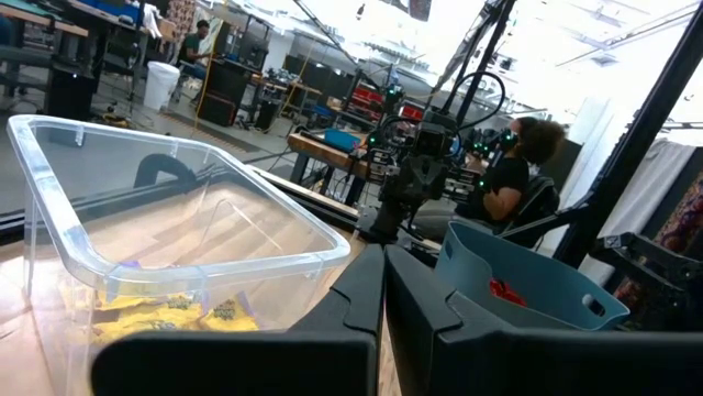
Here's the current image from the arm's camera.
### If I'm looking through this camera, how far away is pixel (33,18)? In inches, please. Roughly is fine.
108 inches.

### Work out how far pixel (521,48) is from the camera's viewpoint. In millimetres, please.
4313 millimetres.

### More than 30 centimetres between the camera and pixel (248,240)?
Yes.

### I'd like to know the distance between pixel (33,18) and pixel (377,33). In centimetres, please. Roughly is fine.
351 centimetres.

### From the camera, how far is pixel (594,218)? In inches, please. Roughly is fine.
27 inches.

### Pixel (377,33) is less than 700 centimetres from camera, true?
Yes.

